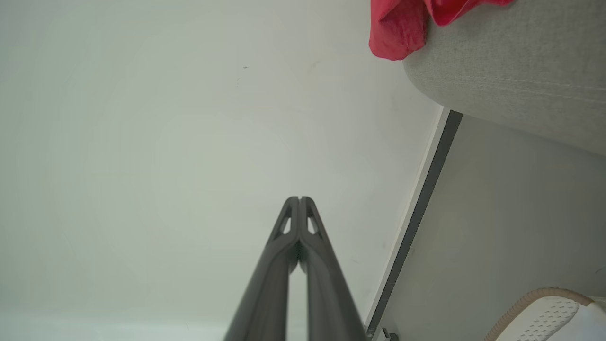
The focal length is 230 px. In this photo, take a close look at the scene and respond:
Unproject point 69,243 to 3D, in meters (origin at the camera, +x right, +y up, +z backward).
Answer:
(-0.777, -0.179, -0.749)

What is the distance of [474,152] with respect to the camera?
23.11 inches

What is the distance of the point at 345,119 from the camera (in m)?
0.61

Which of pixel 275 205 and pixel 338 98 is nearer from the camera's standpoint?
pixel 338 98

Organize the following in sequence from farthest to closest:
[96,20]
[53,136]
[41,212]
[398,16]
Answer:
[41,212], [53,136], [96,20], [398,16]

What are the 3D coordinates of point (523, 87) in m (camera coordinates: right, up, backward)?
(0.173, 0.079, -0.167)

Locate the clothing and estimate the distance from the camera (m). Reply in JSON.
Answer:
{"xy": [397, 28], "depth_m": 0.236}

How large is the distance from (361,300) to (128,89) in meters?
1.06

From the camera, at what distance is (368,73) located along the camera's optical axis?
56.6 centimetres

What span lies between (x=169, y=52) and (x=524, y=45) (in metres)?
0.63

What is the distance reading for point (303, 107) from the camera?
1.954 feet

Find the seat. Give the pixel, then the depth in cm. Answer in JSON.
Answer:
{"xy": [511, 75], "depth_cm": 17.2}

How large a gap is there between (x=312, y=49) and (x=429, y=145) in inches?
16.44

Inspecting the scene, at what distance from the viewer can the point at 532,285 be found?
1.386ft

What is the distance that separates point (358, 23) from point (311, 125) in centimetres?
25.4

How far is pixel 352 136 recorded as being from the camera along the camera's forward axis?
0.64 metres

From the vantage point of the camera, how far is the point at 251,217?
0.74 m

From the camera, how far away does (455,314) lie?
1.997 ft

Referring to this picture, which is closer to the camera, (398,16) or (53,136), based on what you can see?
(398,16)
